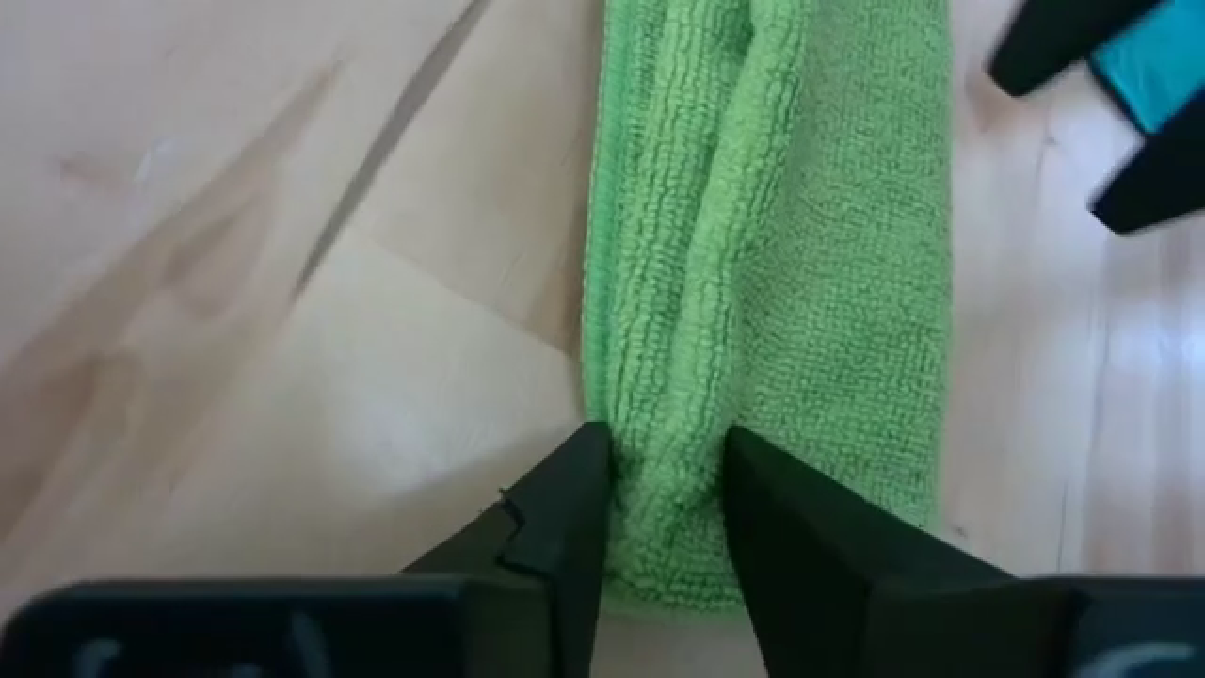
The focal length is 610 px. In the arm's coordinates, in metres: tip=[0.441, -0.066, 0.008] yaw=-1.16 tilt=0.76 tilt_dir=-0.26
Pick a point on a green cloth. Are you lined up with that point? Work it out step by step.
Green cloth: pixel (767, 322)
Where the gripper would land if lowered straight down: (664, 451)
Gap right in the image ≈ 0.014 m
Gap up in the image ≈ 0.022 m
Image right, in the arm's axes = (cos(yaw), sin(yaw)) = (cos(-1.16), sin(-1.16)) = (0.399, -0.917)
Image up, in the arm's axes = (-sin(yaw), cos(yaw)) = (0.917, 0.399)
Move = gap right * image right + gap up * image up = 0.014 * (0.399, -0.917) + 0.022 * (0.917, 0.399) = (0.026, -0.004) m
Target = tip + move = (0.441, -0.066) + (0.026, -0.004) = (0.467, -0.070) m
Distance to move = sqrt(0.026^2 + (-0.004)^2) = 0.026 m
Lined up (within 0.02 m)? 0.026 >= 0.02, so no
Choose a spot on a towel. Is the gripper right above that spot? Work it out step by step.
Towel: pixel (1149, 64)
Where the gripper would land if lowered straight down: (664, 451)
Gap right in the image ≈ 0.201 m
Gap up in the image ≈ 0.140 m
Image right, in the arm's axes = (cos(yaw), sin(yaw)) = (cos(-1.16), sin(-1.16)) = (0.399, -0.917)
Image up, in the arm's axes = (-sin(yaw), cos(yaw)) = (0.917, 0.399)
Move = gap right * image right + gap up * image up = 0.201 * (0.399, -0.917) + 0.140 * (0.917, 0.399) = (0.209, -0.128) m
Target = tip + move = (0.441, -0.066) + (0.209, -0.128) = (0.650, -0.194) m
Distance to move = sqrt(0.209^2 + (-0.128)^2) = 0.245 m
Lined up (within 0.02 m)? 0.245 >= 0.02, so no
